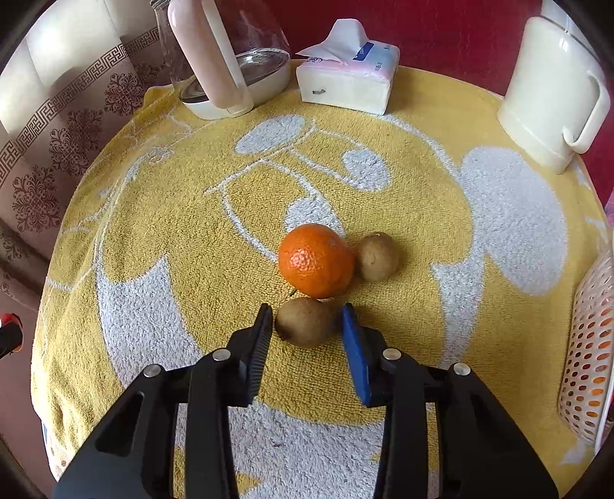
Is the brown kiwi at (x=303, y=324) less than 7 inches away from where the picture was taken?
A: No B: Yes
B: Yes
Estimate depth: the orange at (x=315, y=261).
A: 4.2 inches B: 11.9 inches C: 2.5 inches D: 7.0 inches
A: 4.2 inches
Which of point (x=165, y=377) and point (x=230, y=89) is the camera farther from?
A: point (x=165, y=377) B: point (x=230, y=89)
B: point (x=230, y=89)
Please tell me the depth of point (x=110, y=238) as seen from the camera.
A: 6.7 inches B: 3.9 inches C: 1.3 inches D: 2.2 inches
A: 6.7 inches
what is distance of the tissue pack at (x=345, y=80) to the camera
A: 3.9 inches B: 12.6 inches C: 2.1 inches D: 7.0 inches
D: 7.0 inches
